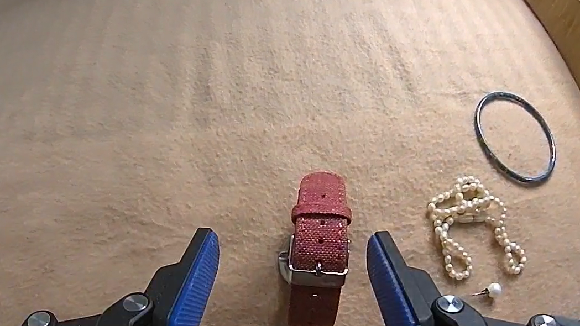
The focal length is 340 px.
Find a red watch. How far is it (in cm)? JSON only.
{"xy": [312, 264], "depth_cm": 10.7}
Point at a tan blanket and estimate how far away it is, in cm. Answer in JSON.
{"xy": [115, 102], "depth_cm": 19.4}
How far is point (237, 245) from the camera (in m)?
0.160
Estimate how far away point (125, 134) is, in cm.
18.4
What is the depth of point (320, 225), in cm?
11.4
